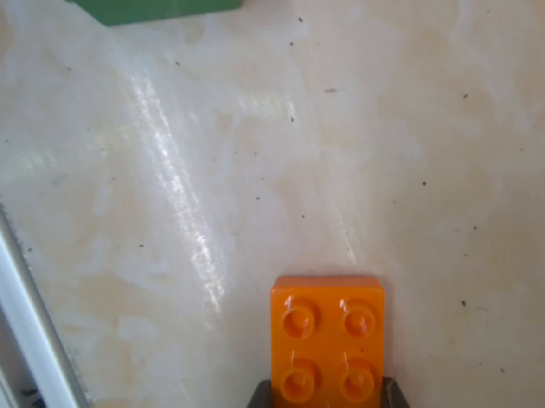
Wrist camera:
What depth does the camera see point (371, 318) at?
81 mm
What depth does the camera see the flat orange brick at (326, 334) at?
84 mm
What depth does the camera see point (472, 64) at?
88 mm
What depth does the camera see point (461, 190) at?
91 mm
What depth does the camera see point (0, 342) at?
106 mm
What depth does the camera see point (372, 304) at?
83 mm
